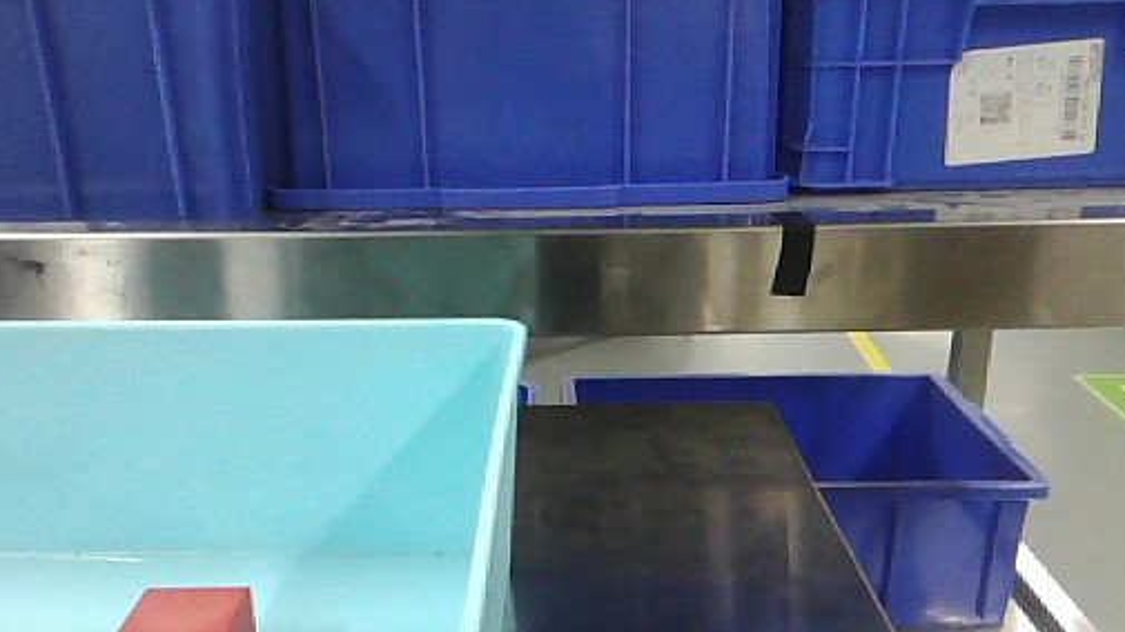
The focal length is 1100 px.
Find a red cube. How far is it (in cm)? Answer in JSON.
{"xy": [181, 624], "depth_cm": 34.6}
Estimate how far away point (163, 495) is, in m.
0.460
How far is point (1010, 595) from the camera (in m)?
1.184
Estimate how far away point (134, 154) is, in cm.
64.9
